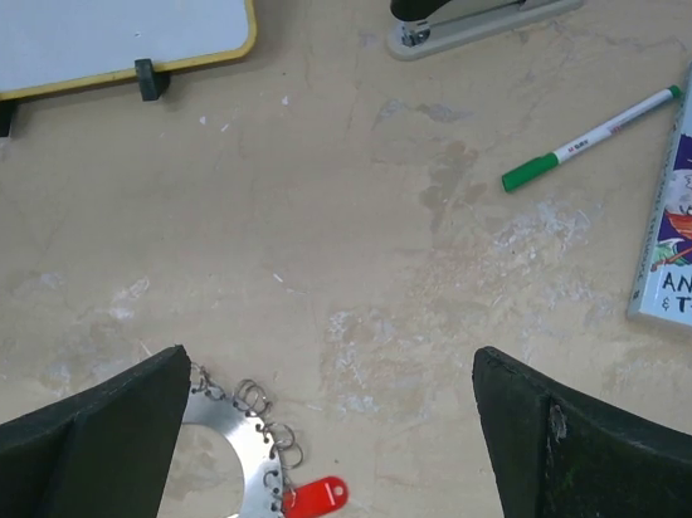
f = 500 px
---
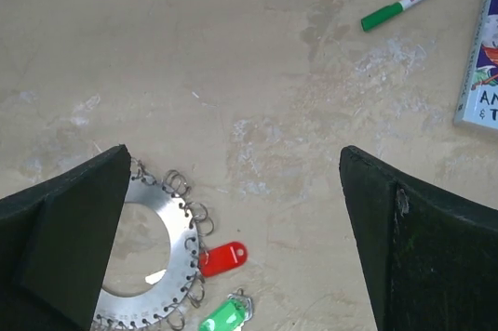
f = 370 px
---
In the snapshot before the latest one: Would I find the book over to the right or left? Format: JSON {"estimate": "right"}
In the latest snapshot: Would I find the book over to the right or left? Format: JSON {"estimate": "right"}
